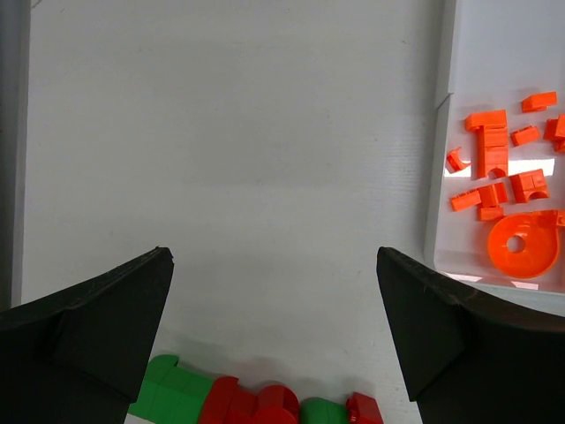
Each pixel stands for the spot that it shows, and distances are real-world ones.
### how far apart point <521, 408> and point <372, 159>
In the real scene, point <521, 408> and point <372, 159> are separated by 24.1 centimetres, point to point.

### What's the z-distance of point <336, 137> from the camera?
The z-distance from the camera to point <336, 137> is 29.2 centimetres.

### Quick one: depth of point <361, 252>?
Seen from the camera, point <361, 252> lies at a depth of 28.9 centimetres.

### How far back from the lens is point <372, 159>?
The depth of point <372, 159> is 28.7 centimetres.

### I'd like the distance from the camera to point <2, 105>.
Relative to the camera, point <2, 105> sits at a depth of 35.6 centimetres.

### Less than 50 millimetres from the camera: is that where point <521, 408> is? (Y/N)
N

